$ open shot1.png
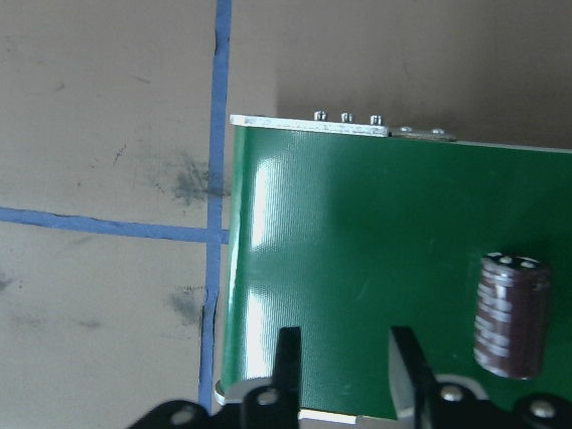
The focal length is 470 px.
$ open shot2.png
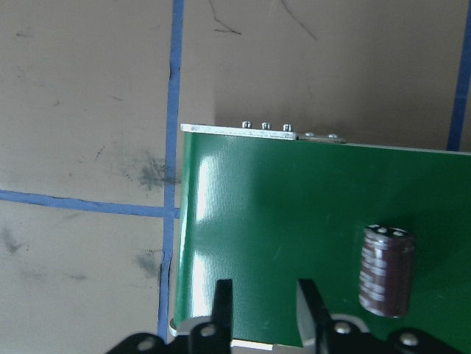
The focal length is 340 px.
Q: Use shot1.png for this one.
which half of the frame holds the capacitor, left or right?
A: Right
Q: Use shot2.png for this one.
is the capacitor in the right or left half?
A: Right
